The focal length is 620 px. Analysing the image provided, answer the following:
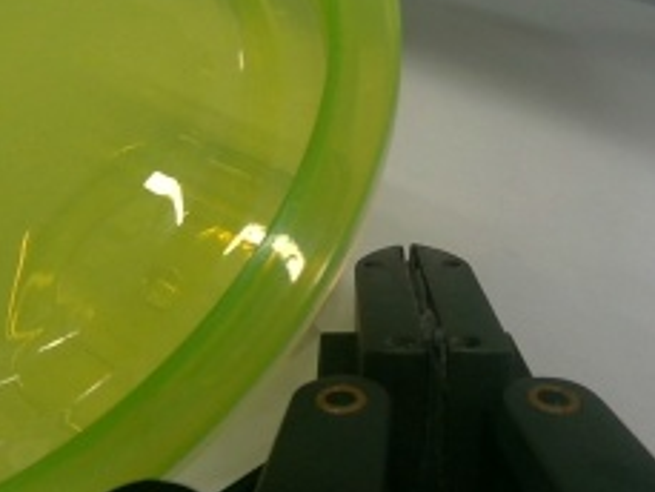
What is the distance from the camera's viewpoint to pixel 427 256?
0.10 meters

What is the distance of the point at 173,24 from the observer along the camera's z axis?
0.17m

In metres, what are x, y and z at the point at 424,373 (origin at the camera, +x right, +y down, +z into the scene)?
(0.012, 0.016, 0.076)

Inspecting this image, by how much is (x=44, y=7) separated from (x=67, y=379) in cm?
12.0

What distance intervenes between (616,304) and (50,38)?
0.16 meters

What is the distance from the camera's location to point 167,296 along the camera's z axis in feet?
0.39

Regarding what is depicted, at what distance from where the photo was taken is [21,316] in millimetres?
126

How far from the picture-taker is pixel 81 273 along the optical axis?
0.422 feet

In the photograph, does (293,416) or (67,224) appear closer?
(293,416)

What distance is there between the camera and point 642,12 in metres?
0.14

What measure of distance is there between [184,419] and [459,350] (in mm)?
47

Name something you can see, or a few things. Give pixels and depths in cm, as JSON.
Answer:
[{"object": "container", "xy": [35, 233], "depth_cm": 14.0}]

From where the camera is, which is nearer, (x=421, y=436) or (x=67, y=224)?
(x=421, y=436)

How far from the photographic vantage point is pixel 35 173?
0.504 feet

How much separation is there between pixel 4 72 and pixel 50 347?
0.09 meters

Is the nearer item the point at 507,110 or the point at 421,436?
the point at 421,436

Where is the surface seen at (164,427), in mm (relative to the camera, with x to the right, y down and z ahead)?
(-25, 28, 98)

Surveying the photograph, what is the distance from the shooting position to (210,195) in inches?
5.27
